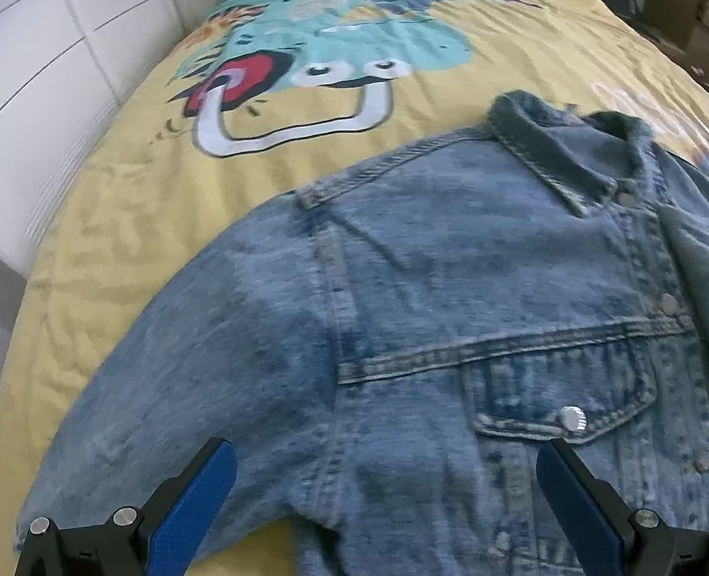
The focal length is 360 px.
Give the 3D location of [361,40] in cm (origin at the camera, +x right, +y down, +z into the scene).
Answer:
(0.2, -40.8, 48.0)

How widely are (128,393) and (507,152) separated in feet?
1.188

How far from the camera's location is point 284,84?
414mm

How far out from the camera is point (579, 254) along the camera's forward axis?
0.213 metres

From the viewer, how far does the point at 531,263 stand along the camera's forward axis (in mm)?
217

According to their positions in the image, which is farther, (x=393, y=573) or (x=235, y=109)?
(x=235, y=109)

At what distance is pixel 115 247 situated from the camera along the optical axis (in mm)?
313

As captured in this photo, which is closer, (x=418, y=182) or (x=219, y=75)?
(x=418, y=182)

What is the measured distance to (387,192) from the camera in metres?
0.261

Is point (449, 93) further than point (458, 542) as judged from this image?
Yes

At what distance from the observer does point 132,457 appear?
0.639 ft

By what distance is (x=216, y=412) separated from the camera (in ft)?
0.644

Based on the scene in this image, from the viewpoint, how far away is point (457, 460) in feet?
0.545

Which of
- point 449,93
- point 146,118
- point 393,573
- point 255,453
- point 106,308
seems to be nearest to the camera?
point 393,573

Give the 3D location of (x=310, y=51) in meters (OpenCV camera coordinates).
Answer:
(-0.078, -0.382, 0.475)

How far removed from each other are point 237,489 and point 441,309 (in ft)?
0.528

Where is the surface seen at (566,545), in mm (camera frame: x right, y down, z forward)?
(117, 140, 131)

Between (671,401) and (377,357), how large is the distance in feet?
0.666

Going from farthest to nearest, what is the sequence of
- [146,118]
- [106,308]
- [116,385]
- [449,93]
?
[146,118] > [449,93] > [106,308] > [116,385]

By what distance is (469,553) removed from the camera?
0.142 metres

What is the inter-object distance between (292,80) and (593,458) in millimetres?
513

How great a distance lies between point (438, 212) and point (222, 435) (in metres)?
0.205

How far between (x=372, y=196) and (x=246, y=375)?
0.510 ft
